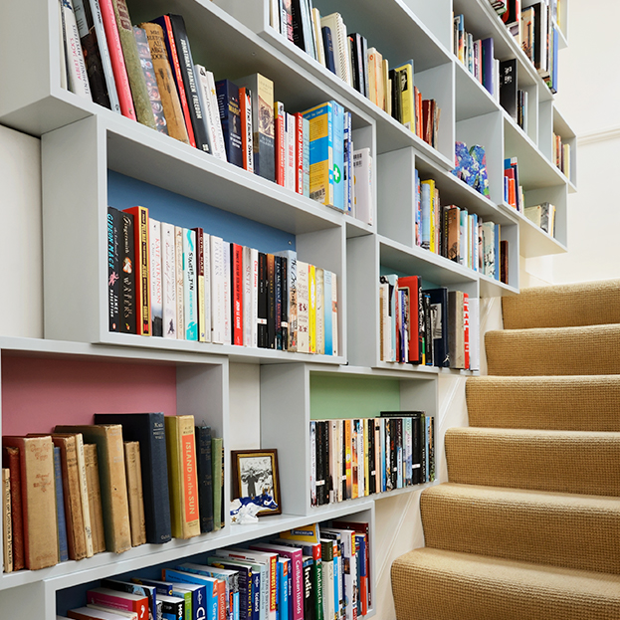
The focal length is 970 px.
Input: Verify: width of the framed photograph > 0.21 m?
Output: No
Input: How far is the framed photograph from me, looking through this camera? Round it.
Output: Approx. 2.0 m
Input: What depth does the camera see the row of books at (215, 290) at? Round it.
Output: Approx. 1.8 m
Input: Estimate the actual length of the book at (148, 467). Round it.
Output: Approx. 0.2 m
